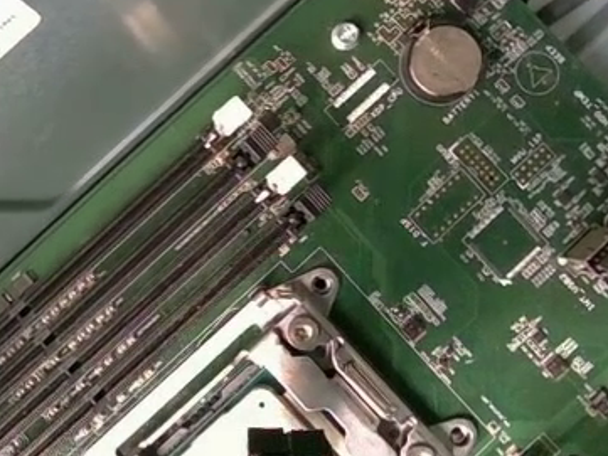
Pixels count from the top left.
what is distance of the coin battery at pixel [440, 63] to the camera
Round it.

approx. 0.18 m

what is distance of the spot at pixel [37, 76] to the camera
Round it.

approx. 0.10 m

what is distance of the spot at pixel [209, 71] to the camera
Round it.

approx. 0.18 m

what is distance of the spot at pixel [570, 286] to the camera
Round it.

approx. 0.19 m

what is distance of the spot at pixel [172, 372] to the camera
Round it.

approx. 0.18 m

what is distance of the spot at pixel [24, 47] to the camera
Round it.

approx. 0.08 m

